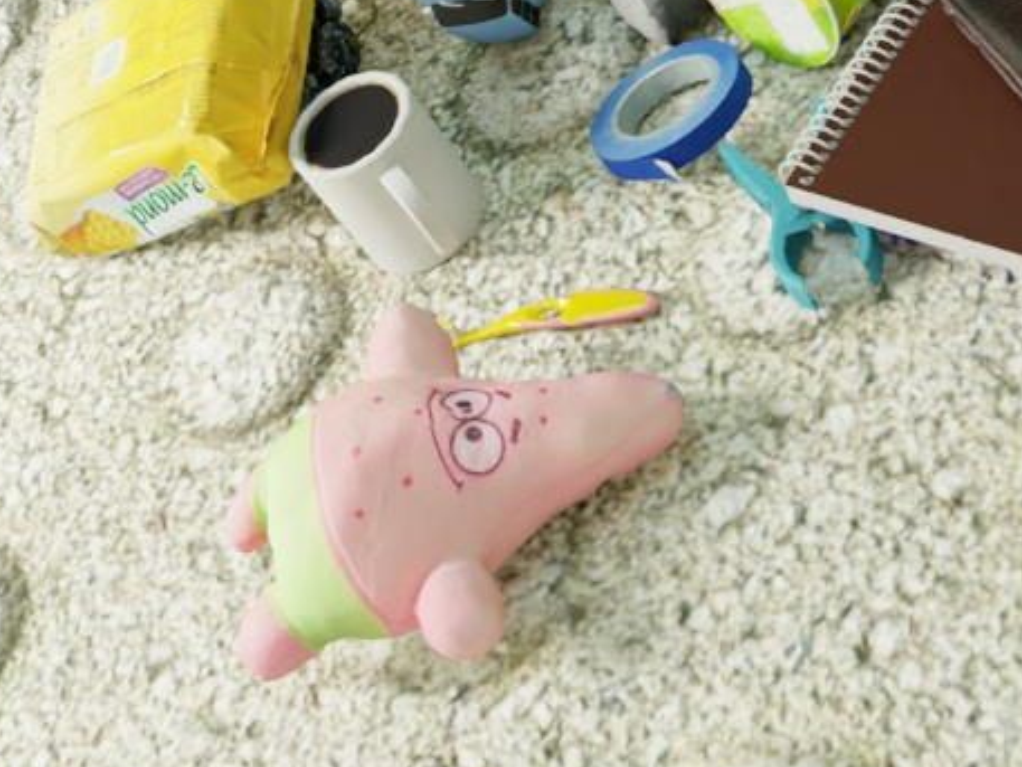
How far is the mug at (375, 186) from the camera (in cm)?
112.7
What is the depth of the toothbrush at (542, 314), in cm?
107.4
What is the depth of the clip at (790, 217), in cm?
104.3
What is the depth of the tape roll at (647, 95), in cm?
112.1
